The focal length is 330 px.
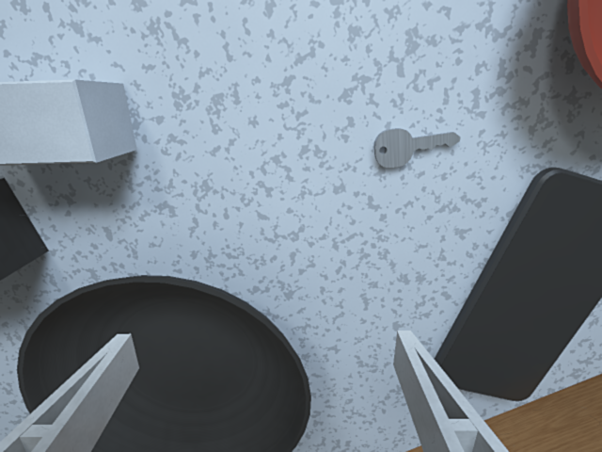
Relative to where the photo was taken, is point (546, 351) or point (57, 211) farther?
point (546, 351)

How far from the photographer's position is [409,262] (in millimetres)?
197

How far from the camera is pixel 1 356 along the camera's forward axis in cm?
22.3

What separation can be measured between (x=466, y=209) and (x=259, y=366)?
0.163 meters

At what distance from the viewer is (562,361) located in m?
0.225

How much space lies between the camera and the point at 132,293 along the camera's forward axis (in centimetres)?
18.8

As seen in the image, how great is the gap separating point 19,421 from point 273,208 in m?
0.258

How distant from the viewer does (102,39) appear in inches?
6.05

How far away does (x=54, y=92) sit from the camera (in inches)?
4.98

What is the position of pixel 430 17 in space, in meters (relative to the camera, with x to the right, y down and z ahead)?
(0.060, -0.096, 0.150)

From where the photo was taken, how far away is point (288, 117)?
6.55 inches

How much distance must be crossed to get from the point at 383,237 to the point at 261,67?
4.40 inches

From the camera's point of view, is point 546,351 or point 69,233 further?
point 546,351

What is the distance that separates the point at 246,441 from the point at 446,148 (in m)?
0.226

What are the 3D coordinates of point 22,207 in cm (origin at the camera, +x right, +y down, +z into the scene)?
(-15.6, -1.0, 18.3)

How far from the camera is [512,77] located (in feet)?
0.524

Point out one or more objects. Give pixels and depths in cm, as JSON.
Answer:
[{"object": "key", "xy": [406, 144], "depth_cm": 16.8}, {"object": "box", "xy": [63, 121], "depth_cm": 13.0}, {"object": "phone", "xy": [530, 290], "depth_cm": 19.4}, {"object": "bowl", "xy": [183, 363], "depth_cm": 22.0}]
